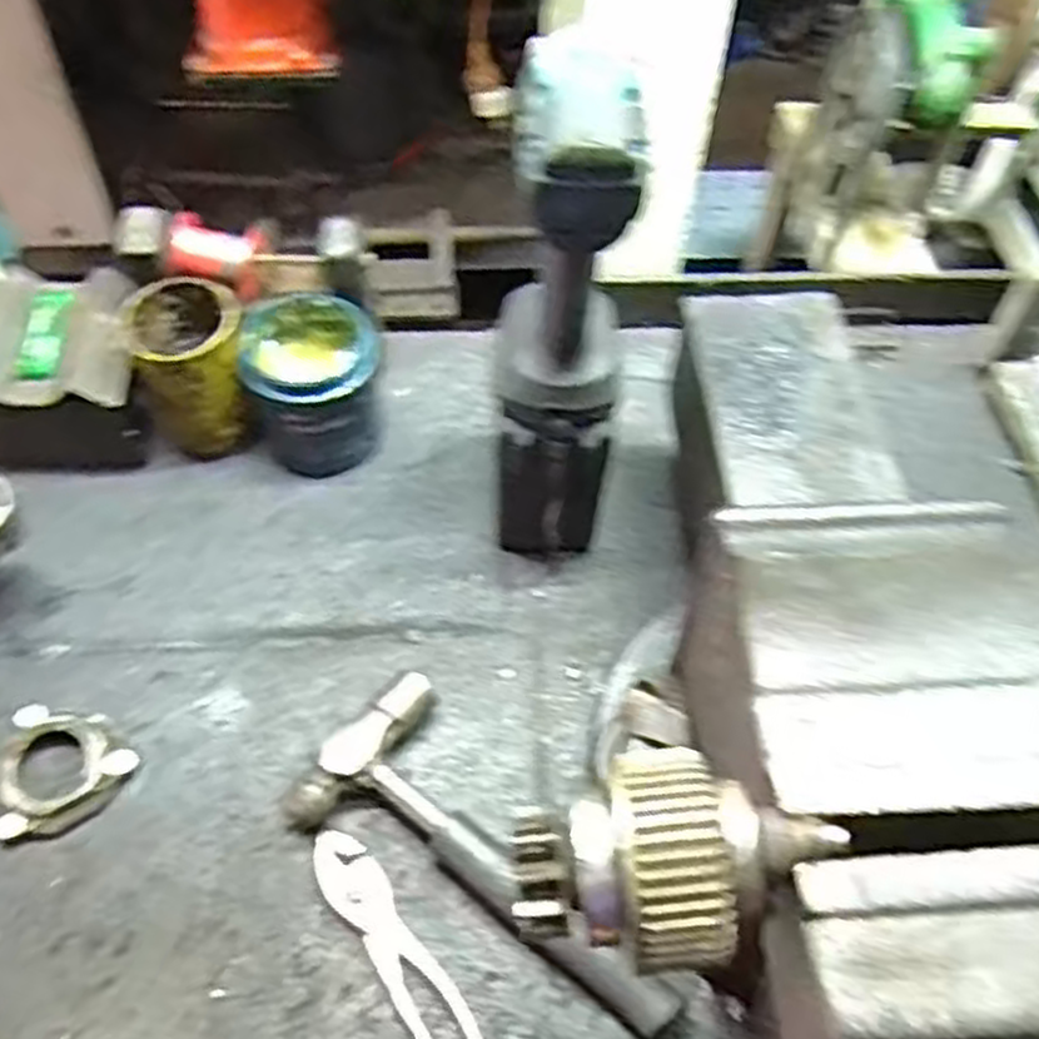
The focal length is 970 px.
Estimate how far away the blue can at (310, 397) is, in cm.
71.7
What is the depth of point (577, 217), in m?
0.540
